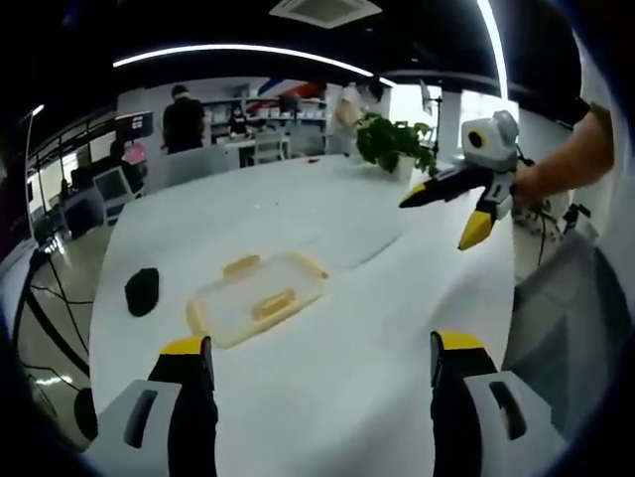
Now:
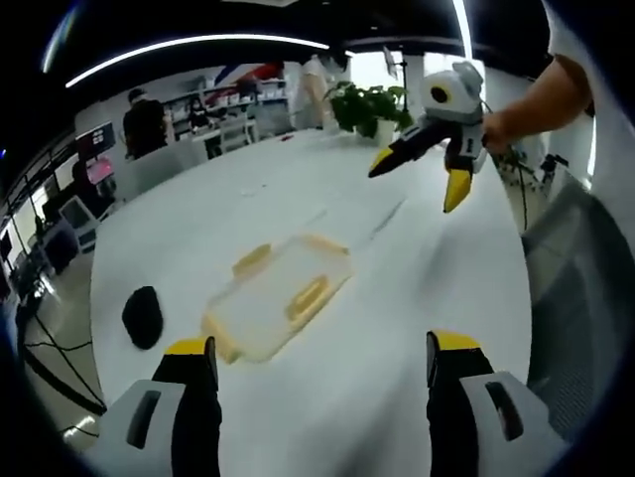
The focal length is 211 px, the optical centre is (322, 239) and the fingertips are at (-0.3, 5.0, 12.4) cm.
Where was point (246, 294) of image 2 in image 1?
[228, 292]
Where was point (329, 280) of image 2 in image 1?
[297, 295]
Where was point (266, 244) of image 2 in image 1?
[255, 255]
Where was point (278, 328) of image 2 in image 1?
[243, 324]
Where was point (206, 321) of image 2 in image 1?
[190, 306]
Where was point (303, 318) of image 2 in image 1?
[267, 321]
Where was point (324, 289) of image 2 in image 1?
[291, 302]
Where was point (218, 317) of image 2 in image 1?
[201, 305]
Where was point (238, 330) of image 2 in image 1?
[212, 318]
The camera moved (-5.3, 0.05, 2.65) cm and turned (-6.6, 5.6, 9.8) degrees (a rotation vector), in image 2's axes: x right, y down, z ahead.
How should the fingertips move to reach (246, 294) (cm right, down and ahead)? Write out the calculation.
Match in image 1: (228, 292)
Lens distortion: too large to triangulate
Estimated depth ≈ 24.1 cm
Right of the camera ≈ -9.3 cm
Down from the camera ≈ 6.7 cm
Offset = (right, down, depth) − fingertips = (-9.3, 6.7, 24.1) − (-0.3, 5.0, 12.4) = (-9.0, 1.7, 11.7) cm
Would the fingertips close on that exact spot? no
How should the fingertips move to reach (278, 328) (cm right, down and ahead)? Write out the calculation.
Match in image 1: (243, 324)
Lens distortion: too large to triangulate
Estimated depth ≈ 20.4 cm
Right of the camera ≈ -4.6 cm
Down from the camera ≈ 9.3 cm
Offset = (right, down, depth) − fingertips = (-4.6, 9.3, 20.4) − (-0.3, 5.0, 12.4) = (-4.3, 4.3, 8.0) cm
Would the fingertips close on that exact spot? no
